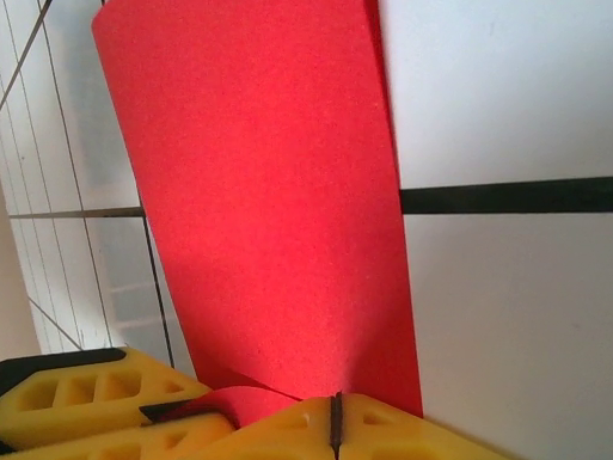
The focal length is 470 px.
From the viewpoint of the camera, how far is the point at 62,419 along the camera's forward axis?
13.1 centimetres

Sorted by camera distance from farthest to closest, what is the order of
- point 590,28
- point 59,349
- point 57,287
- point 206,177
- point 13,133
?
point 59,349 > point 13,133 > point 57,287 > point 206,177 > point 590,28

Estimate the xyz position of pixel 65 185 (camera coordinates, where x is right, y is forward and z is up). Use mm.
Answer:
(-140, 281, 26)

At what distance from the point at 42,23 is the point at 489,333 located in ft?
0.88

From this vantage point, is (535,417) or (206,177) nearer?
(535,417)

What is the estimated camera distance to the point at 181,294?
6.04 inches

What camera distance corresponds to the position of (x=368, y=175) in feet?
0.26

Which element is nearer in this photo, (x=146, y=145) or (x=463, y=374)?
(x=463, y=374)

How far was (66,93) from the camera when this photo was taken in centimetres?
23.5

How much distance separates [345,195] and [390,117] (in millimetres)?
17

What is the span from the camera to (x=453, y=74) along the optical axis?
63mm

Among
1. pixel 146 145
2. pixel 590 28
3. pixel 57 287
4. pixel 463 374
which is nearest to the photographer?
pixel 590 28

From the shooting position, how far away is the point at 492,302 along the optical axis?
64mm

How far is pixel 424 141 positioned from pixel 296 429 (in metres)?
0.05

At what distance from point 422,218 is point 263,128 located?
4.3cm

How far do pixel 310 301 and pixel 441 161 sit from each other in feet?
0.15

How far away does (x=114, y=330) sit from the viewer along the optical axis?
0.25 meters

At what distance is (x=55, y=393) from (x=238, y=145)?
0.10 meters

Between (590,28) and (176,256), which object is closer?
(590,28)

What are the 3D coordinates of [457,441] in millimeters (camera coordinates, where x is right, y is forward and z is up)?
(23, 68, -32)

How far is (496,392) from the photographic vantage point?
66 millimetres

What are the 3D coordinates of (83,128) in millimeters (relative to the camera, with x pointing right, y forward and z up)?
(-103, 223, 47)

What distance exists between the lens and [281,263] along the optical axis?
4.10 inches
